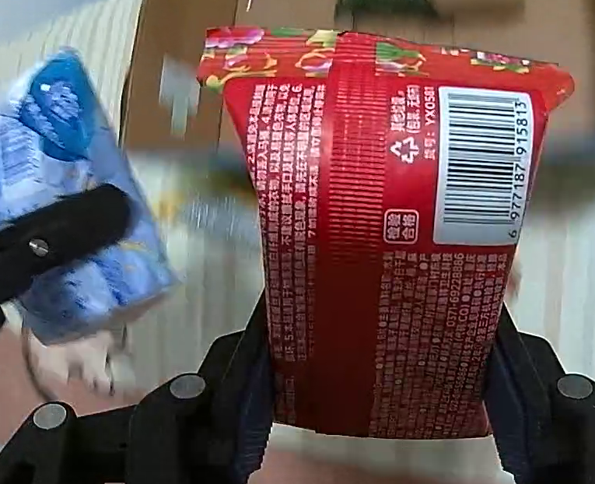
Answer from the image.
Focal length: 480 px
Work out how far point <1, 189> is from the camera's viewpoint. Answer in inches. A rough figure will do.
Approximately 5 inches

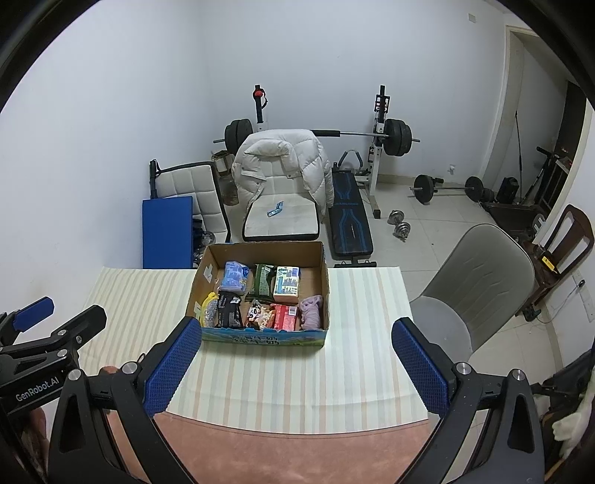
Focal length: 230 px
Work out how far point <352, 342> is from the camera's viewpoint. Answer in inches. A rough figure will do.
Approximately 20 inches

